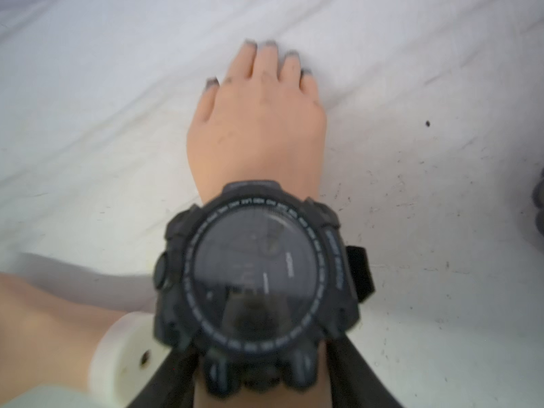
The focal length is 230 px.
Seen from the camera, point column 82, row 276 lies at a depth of 195 mm.
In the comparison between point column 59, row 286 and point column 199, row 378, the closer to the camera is point column 199, row 378.
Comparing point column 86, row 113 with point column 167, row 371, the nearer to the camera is point column 167, row 371.
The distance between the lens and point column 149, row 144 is 216 mm.
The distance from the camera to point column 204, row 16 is 243 mm.
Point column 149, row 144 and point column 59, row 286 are 144 mm apart.
